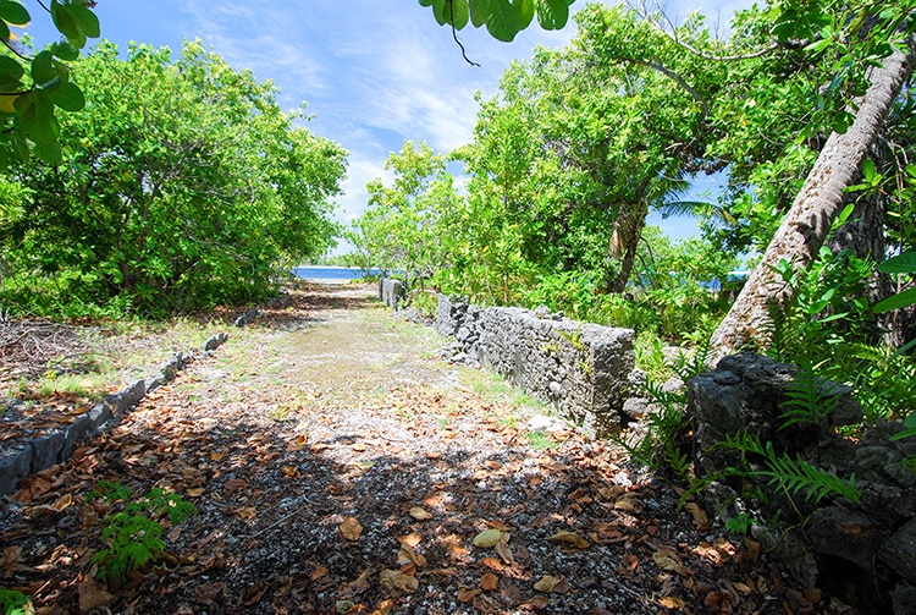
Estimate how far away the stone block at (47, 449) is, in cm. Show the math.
Endpoints: (65, 432), (32, 471)
Actual span ~ 38.6 cm
Apparent span = sqrt((65 - 32)**2 + (471 - 432)**2) = 51 px
Focal length ~ 420 px
Depth = focal length * actual span / apparent span = 420 * 38.6 / 51 = 317.9 cm
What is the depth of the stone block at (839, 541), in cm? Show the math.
Endpoints: (807, 521), (879, 546)
Actual span ~ 36.2 cm
Apparent span = sqrt((879 - 807)**2 + (546 - 521)**2) = 76 px
Depth = focal length * actual span / apparent span = 420 * 36.2 / 76 = 200.1 cm
